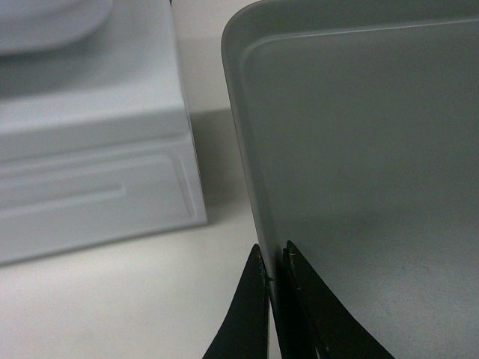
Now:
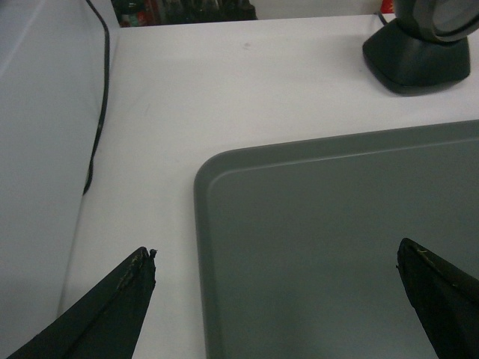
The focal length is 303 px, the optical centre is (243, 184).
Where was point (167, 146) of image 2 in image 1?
[215, 19]
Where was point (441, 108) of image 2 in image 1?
out of view
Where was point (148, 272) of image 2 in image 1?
on the gripper
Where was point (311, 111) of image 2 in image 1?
out of view
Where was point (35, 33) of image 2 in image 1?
out of view
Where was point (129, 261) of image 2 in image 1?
on the gripper
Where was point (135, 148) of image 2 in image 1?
[187, 22]
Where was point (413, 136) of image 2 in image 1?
out of view
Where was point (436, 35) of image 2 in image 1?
out of view
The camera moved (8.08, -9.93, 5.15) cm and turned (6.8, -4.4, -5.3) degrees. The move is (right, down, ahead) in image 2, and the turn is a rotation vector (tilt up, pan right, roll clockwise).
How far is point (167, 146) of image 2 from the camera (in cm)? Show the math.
Same point in image 1: (215, 19)
Lens distortion: small
Corrected for the turn = (215, 19) rotated by (-6.8, 4.4, 5.3) degrees = (252, 63)
Parallax in x = 252 − 167 = 85 px
Pixels from centre = 252 − 243 = 9 px
Depth = (focal length × move right − pixels from centre × move ahead) / parallax = (303 × 8.08 − 9 × 5.15) / 85 = (2448.24 − 46.35) / 85 = 2401.89 / 85 = 28.3 cm
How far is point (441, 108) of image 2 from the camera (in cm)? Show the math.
Same point in image 1: out of view, so can't triangulate
Estimated depth ≈ 32.1 cm
